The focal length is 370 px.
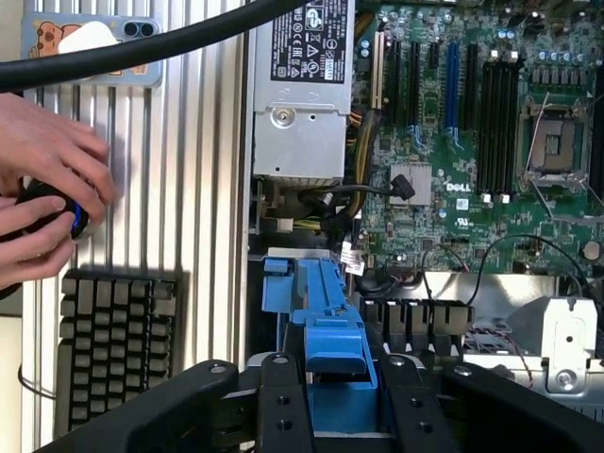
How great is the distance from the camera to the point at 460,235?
16.08 inches

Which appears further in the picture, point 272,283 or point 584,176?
point 584,176

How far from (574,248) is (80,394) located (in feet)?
1.860

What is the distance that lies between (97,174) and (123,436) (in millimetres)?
366

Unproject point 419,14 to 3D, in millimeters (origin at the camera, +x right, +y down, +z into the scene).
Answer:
(126, -232, 395)

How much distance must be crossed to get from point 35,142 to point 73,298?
16.5cm

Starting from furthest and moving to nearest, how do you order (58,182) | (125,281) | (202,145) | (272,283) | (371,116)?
(202,145) > (125,281) > (58,182) > (371,116) > (272,283)

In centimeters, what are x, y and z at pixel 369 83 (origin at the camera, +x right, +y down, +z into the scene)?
(7.3, -15.8, 39.6)

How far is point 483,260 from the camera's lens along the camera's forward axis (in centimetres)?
39.8

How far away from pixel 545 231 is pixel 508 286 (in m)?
0.073

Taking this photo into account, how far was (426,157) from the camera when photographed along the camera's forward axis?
0.403m

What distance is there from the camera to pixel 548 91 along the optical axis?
1.307 feet

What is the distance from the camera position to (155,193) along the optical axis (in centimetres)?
42.6

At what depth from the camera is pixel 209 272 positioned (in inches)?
16.74

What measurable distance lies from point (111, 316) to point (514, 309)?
45.1cm

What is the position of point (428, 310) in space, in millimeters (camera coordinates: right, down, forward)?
(115, 73, 336)

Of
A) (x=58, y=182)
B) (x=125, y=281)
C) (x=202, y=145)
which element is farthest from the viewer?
(x=202, y=145)

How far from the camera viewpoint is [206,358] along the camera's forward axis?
0.426 meters

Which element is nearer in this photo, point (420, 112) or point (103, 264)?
point (420, 112)

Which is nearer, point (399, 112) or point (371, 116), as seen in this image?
point (371, 116)

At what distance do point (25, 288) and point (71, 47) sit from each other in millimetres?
276

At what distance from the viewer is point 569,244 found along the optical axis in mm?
410

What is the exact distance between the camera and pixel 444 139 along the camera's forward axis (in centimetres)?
40.3
